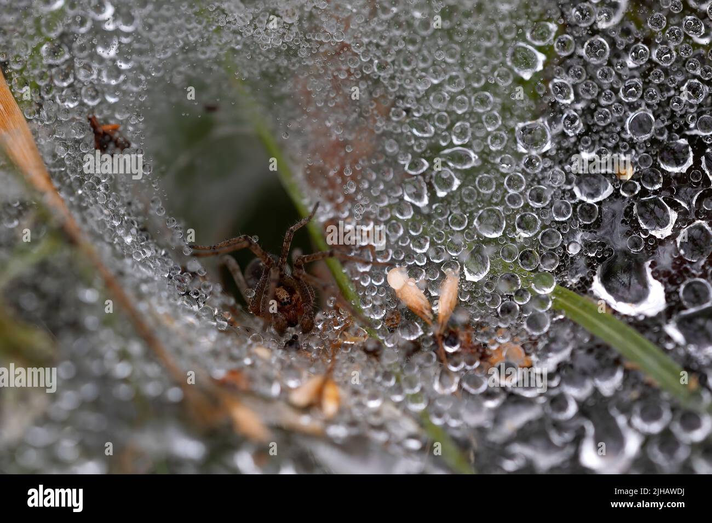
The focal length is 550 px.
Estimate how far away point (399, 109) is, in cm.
5.7
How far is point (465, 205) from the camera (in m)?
0.05
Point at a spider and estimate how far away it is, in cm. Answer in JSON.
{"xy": [279, 279], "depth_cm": 5.9}
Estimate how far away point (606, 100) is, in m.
0.05
